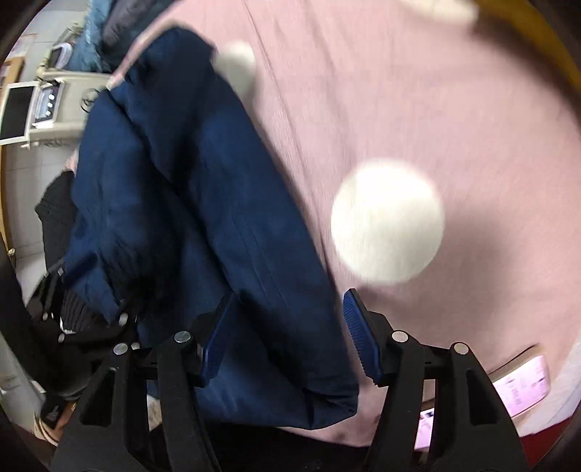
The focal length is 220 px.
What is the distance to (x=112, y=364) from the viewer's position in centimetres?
5.3

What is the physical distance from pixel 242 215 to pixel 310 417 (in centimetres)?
15.2

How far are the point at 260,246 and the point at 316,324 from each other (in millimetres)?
56

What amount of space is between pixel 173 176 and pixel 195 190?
19 mm

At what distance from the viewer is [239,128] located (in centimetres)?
11.6

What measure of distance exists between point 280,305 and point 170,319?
0.278 ft

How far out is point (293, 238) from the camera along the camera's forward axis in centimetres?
12.2

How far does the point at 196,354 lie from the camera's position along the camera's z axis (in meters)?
0.07

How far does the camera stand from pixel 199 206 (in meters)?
0.13

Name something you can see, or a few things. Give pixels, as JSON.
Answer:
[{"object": "beige appliance", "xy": [55, 102]}, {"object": "black garment", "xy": [62, 218]}]

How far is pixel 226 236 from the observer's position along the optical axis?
0.13 m

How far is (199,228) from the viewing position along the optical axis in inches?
5.42

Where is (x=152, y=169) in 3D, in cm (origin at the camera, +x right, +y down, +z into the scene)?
(-8.8, -4.8, 12.5)

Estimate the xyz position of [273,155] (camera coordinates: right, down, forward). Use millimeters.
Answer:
(-7, -51, 126)

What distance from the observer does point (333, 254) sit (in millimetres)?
128
